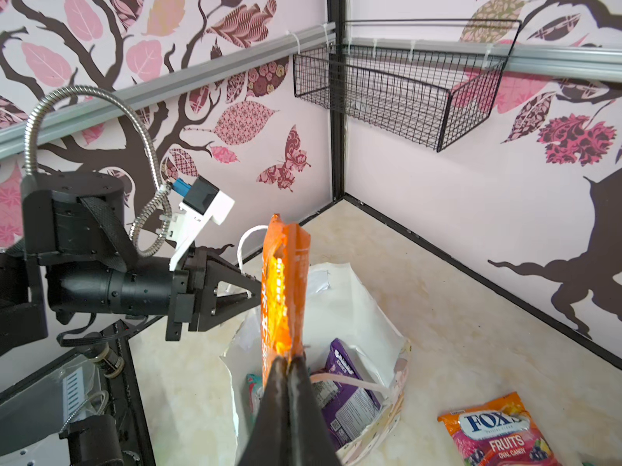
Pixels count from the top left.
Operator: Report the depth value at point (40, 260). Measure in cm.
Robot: Looks like 19.4 centimetres.
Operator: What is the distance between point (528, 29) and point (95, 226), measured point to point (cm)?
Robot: 61.7 centimetres or so.
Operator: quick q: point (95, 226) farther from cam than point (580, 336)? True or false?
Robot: False.
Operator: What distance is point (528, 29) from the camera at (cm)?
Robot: Around 41.4 centimetres.
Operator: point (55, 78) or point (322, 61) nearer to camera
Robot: Point (55, 78), by the look of it.
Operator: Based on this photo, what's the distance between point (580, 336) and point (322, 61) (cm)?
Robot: It's about 76.4 centimetres.
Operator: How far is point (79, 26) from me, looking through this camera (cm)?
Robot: It's about 35.8 centimetres away.
